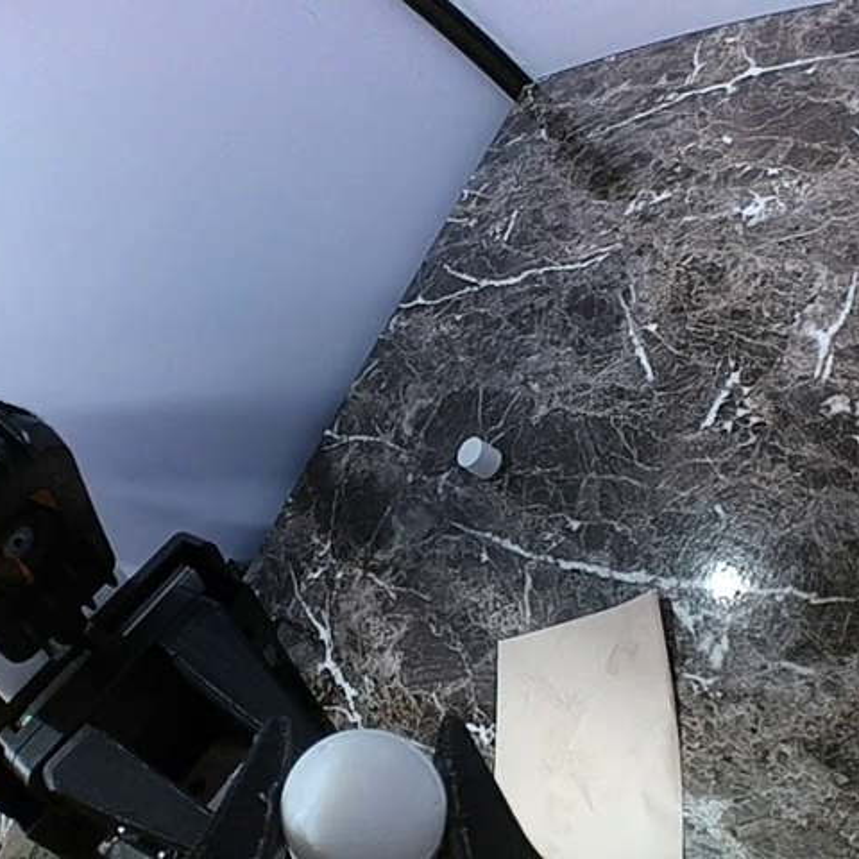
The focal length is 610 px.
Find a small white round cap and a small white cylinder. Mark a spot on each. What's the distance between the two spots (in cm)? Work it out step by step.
Small white round cap: at (364, 795), depth ≈ 6.2 cm
Small white cylinder: at (478, 457), depth ≈ 41.9 cm
Offset across the image ≈ 8.4 cm
Depth offset = 41.9 - 6.2 = 35.7 cm
Total distance = √(offset across the image² + depth offset²) = √(8.4² + 35.7²) = 36.7 cm
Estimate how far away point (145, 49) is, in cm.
53.8
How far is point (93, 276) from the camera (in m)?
0.572
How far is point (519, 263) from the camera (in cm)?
52.2
